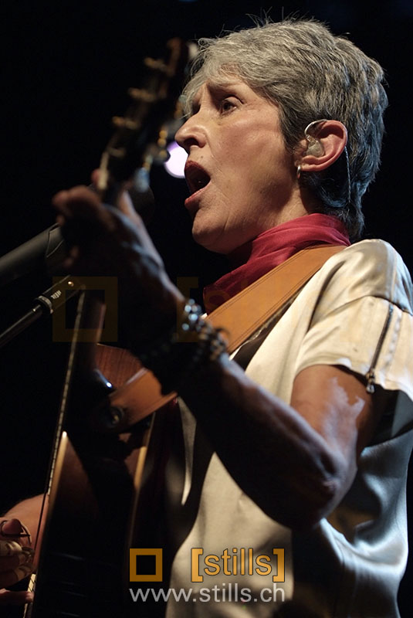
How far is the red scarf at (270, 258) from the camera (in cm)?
268.0
